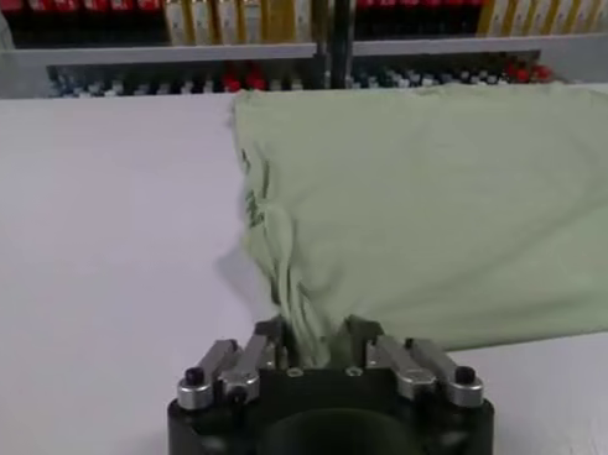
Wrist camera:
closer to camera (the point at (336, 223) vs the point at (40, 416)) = point at (40, 416)
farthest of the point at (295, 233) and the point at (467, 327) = point at (295, 233)
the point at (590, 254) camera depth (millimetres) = 325
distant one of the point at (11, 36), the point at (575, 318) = point at (11, 36)
